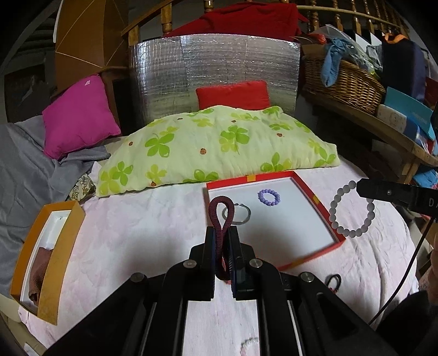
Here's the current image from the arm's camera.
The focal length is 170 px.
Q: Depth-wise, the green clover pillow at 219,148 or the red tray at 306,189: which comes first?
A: the red tray
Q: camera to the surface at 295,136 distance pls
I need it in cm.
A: 51.2 cm
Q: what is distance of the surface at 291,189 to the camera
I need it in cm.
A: 44.2 cm
